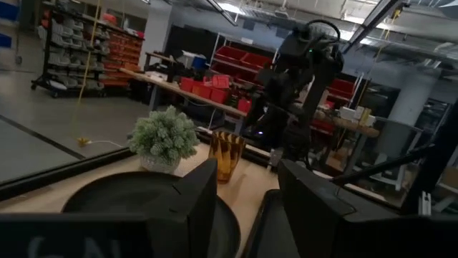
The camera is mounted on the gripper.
### What are the camera-frame x, y, z coordinates of the cup, in inches? The axes are x forward, y left, z up.
(21.6, 0.4, -1.1)

### Express the location of the small green plant relative to the camera as a 3D vector in inches, with the axes being x forward, y left, z up.
(18.8, 5.3, -0.6)

